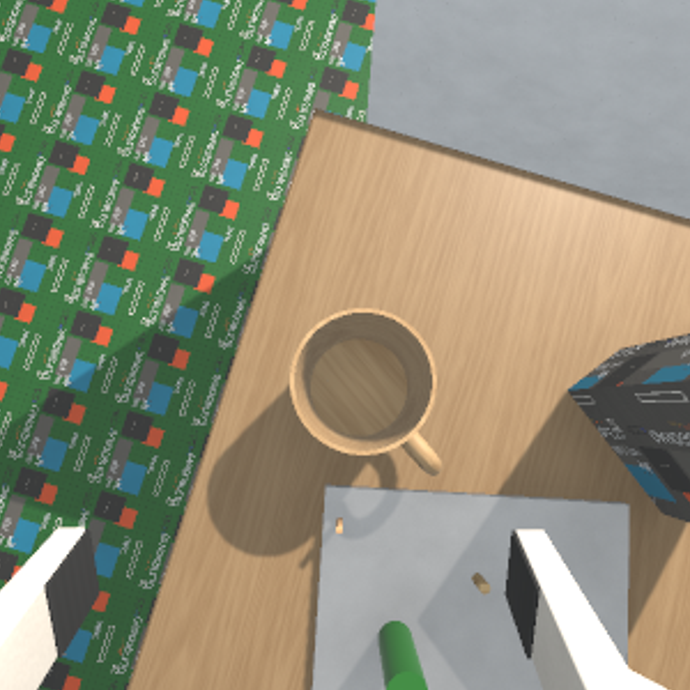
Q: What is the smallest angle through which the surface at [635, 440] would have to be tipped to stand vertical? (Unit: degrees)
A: roughly 0°
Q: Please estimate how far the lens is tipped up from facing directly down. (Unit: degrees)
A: roughly 6°
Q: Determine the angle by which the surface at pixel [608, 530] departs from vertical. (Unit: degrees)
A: roughly 90°
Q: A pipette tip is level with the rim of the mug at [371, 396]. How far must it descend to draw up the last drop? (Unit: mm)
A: roughly 89 mm
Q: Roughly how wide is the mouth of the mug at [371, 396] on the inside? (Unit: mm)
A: roughly 70 mm
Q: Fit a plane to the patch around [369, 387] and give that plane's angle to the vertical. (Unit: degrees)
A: roughly 90°
